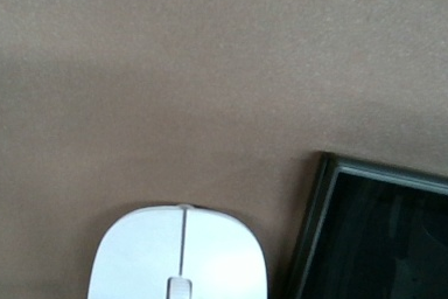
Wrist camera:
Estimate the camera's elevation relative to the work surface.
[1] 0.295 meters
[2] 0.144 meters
2
